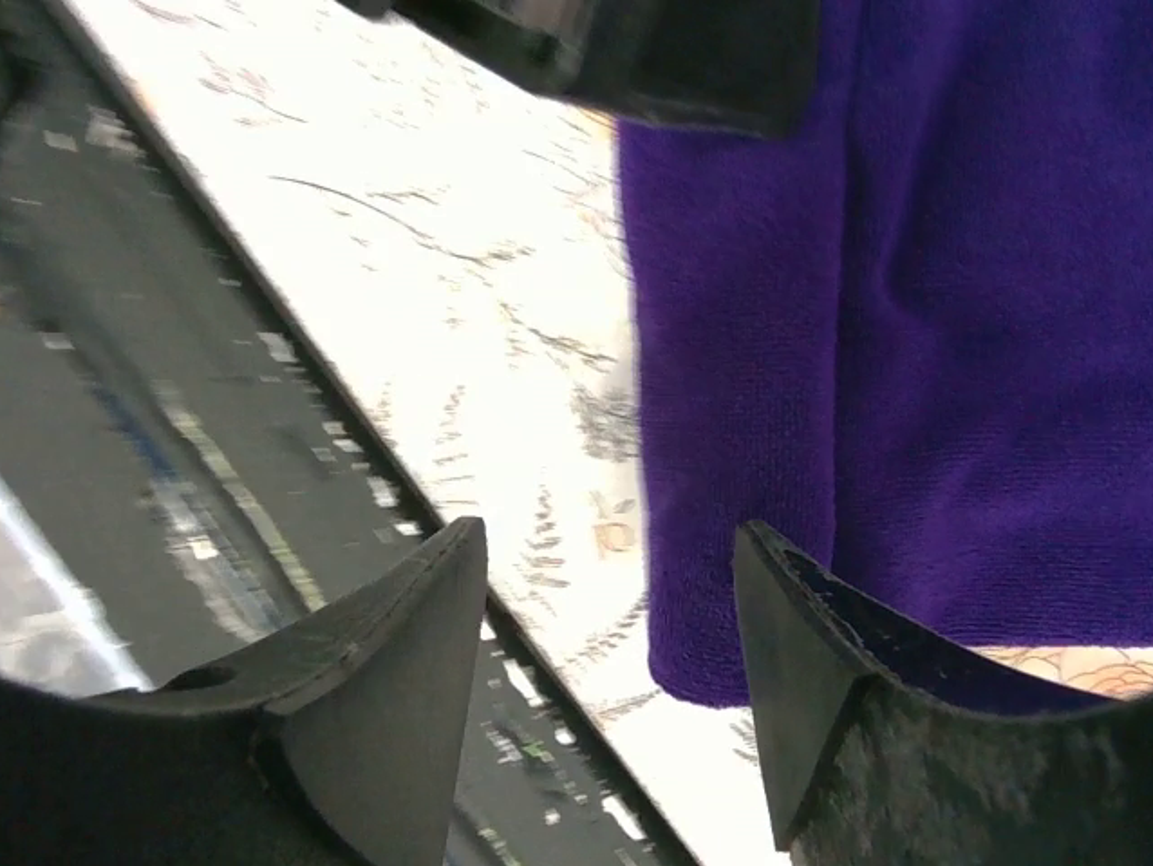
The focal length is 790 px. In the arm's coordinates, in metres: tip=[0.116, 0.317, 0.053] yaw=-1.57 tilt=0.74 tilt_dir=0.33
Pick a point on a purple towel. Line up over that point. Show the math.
Purple towel: pixel (1007, 293)
Where the gripper would land: (648, 494)
Gap right in the picture ≈ 0.072 m
Gap up in the picture ≈ 0.045 m
Picture right, in the arm's axes = (cos(yaw), sin(yaw)) = (cos(-1.57), sin(-1.57)) = (0.001, -1.000)
Picture up, in the arm's axes = (-sin(yaw), cos(yaw)) = (1.000, 0.001)
Move = gap right · picture right + gap up · picture up = 0.072 · (0.001, -1.000) + 0.045 · (1.000, 0.001) = (0.045, -0.072) m
Goal = tip + move = (0.116, 0.317) + (0.045, -0.072) = (0.161, 0.245) m
Length of the move = √(0.045² + (-0.072)²) = 0.085 m
Lined up already (within 0.02 m)? 0.085 ≥ 0.02, so no
